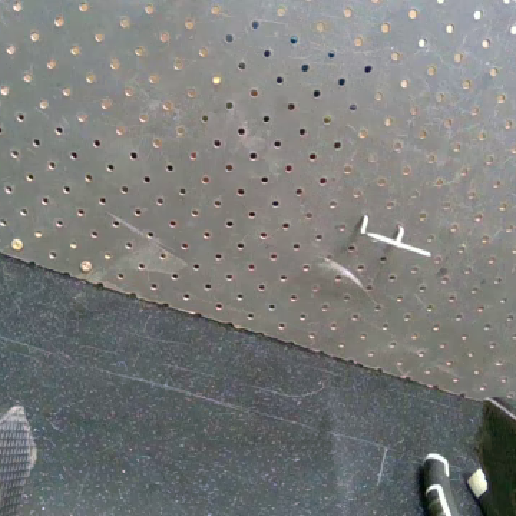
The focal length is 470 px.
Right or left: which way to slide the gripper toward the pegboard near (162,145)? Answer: Left
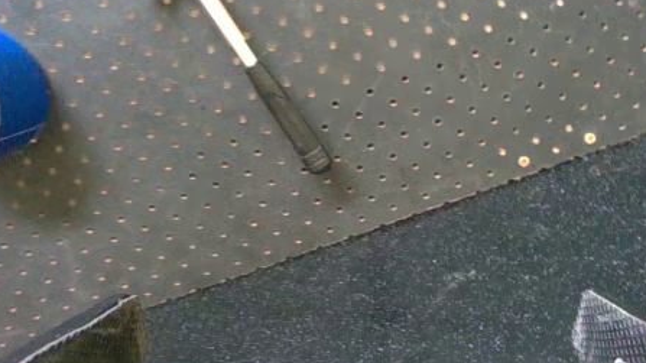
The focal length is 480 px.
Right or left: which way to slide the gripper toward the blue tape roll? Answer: Left
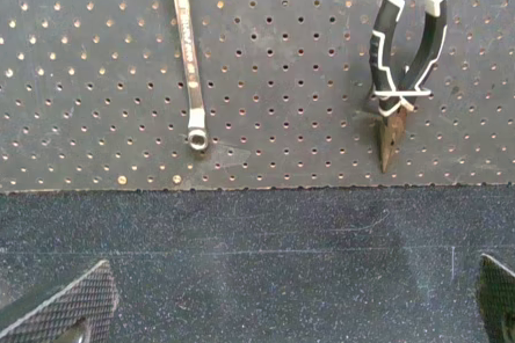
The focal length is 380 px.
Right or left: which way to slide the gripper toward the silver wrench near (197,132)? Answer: Left
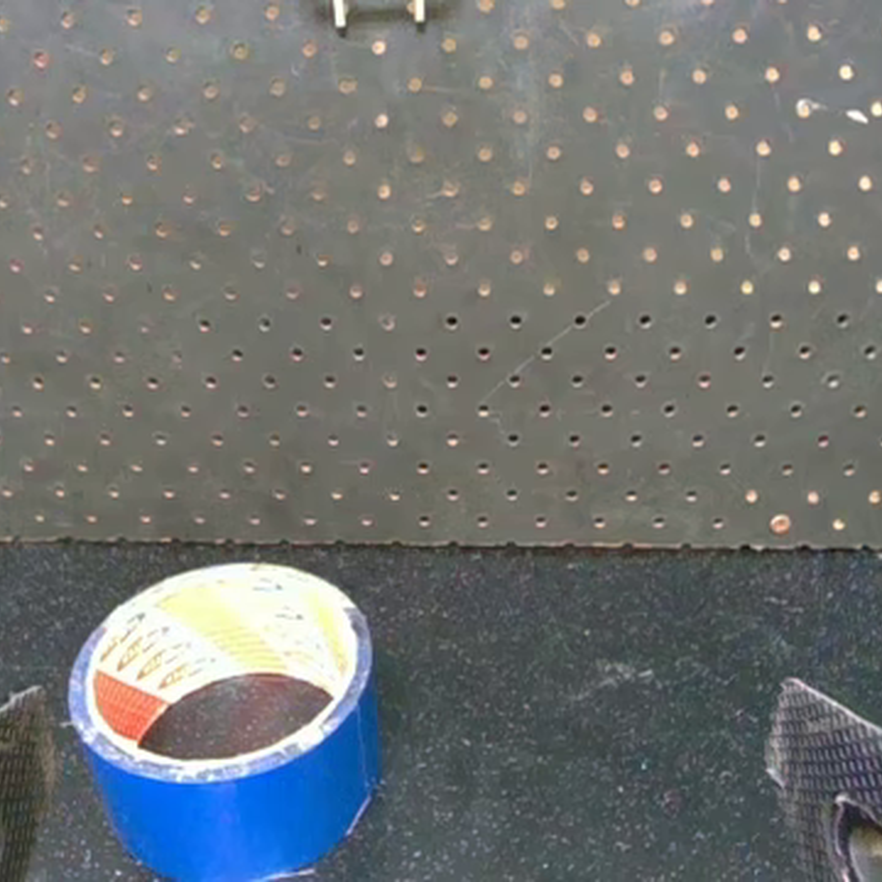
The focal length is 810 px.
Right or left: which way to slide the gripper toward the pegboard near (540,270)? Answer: Right
